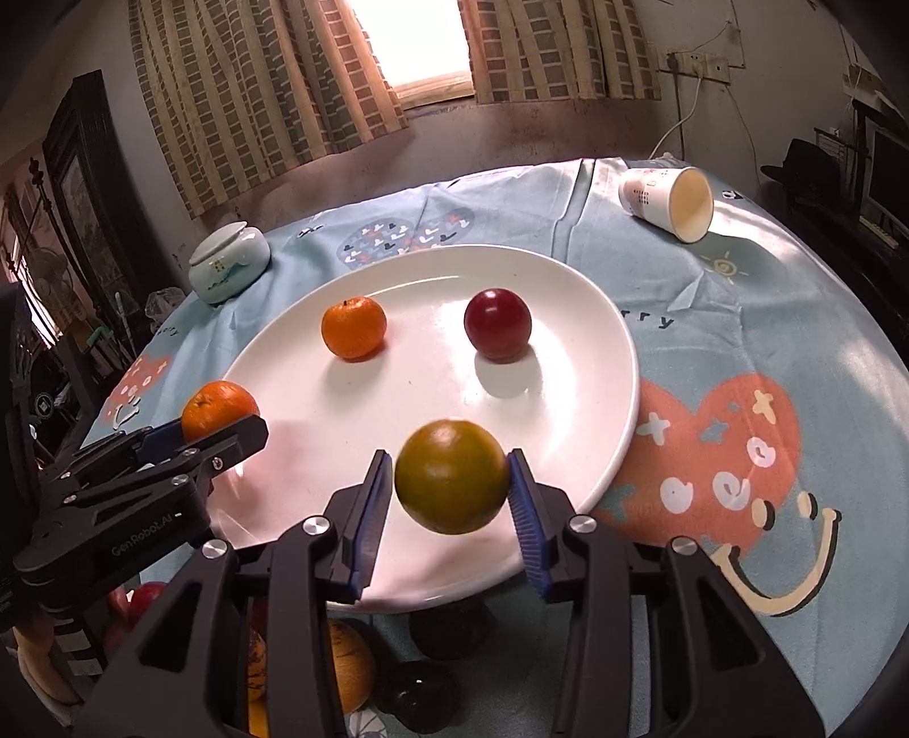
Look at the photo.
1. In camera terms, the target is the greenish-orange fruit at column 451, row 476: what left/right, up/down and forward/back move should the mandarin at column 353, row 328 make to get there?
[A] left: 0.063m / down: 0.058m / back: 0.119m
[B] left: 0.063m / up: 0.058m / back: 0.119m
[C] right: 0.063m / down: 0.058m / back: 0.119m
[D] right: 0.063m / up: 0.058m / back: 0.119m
C
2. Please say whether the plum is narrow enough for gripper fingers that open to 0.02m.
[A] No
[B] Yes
A
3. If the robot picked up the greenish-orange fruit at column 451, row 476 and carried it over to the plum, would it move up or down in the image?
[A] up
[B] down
A
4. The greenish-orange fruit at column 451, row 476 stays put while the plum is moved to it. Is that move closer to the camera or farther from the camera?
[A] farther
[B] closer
B
